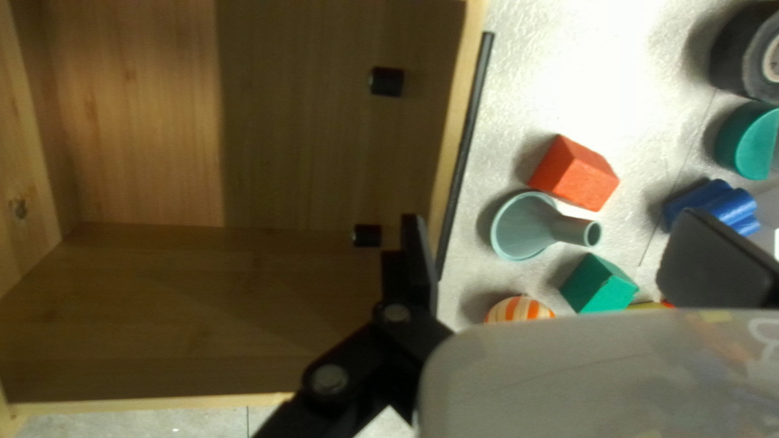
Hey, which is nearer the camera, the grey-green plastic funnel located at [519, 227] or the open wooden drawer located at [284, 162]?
The open wooden drawer.

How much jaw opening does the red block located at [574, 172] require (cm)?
4.8 cm.

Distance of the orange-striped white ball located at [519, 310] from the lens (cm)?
31.3 cm.

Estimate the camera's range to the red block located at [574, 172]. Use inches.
10.6 in.

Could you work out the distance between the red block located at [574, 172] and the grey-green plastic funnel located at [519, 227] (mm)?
55 mm.

